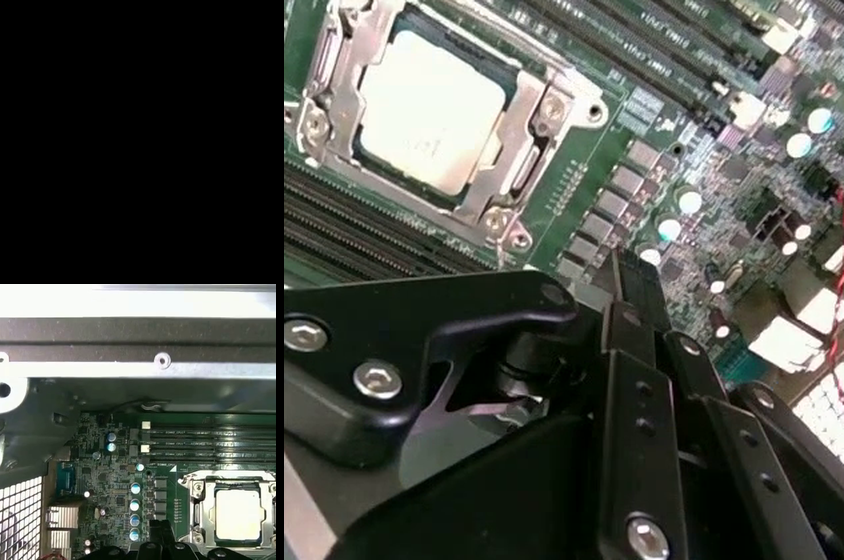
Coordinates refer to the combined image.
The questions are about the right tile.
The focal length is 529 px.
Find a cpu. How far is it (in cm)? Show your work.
Pixel: (427, 111)
Endpoints: (365, 76), (483, 146)
Apparent span = sqrt((483 - 365)**2 + (146 - 76)**2) = 137 px
Physical span ~ 4.3 cm
Distance from the camera = focal length * physical span / apparent span = 529 * 4.3 / 137 = 16.6 cm
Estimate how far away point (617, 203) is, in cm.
19.0
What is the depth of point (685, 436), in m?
0.102
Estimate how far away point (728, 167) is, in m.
0.189
